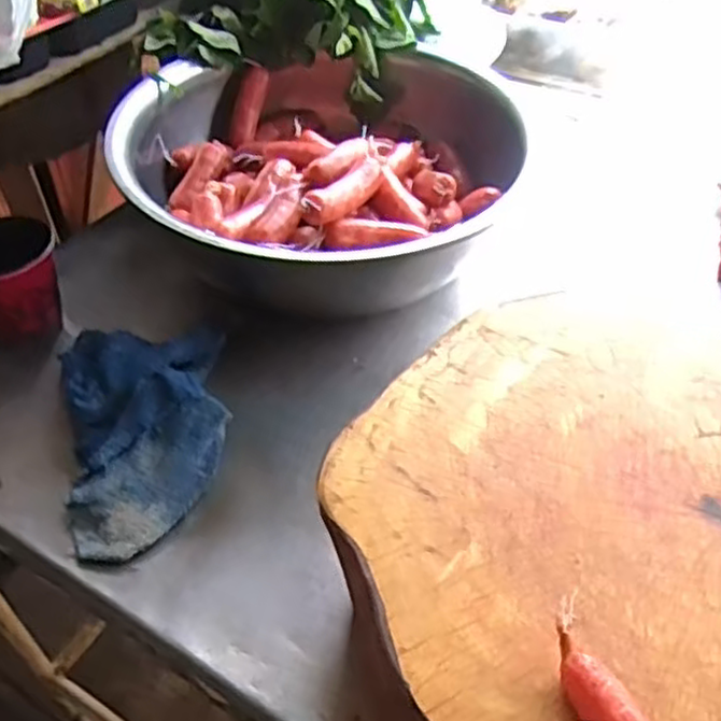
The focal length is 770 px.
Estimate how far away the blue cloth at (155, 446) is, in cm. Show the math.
Edges: (125, 331), (125, 563)
Physical size ≈ 17.3 cm
Size in the image = 563 − 331 = 232 px
Distance from the camera = focal length × physical size / size in the image = 770 × 17.3 / 232 = 57.4 cm
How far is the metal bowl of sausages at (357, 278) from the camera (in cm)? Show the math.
Edges: (106, 166), (531, 146)
Physical size ≈ 39.4 cm
Size in the image = √((531 − 106)² + (166 − 146)²) = 425 px
Distance from the camera = focal length × physical size / size in the image = 770 × 39.4 / 425 = 71.4 cm
